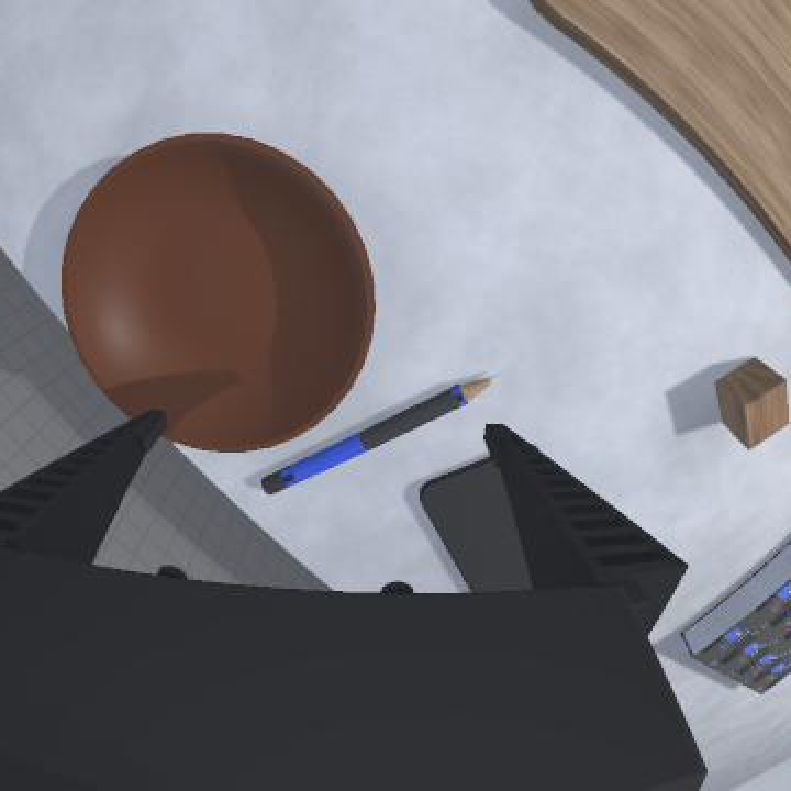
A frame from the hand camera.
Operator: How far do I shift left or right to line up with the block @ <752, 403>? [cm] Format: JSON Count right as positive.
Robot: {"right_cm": 20.9}
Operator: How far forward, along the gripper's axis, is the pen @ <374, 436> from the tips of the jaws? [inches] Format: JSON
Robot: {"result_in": 2.9}
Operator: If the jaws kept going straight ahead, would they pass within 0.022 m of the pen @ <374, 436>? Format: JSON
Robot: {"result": false}
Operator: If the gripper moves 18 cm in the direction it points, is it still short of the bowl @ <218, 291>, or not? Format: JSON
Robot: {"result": false}
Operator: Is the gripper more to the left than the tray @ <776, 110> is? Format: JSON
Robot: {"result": true}
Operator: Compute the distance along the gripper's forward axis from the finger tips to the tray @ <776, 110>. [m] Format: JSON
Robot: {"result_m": 0.068}
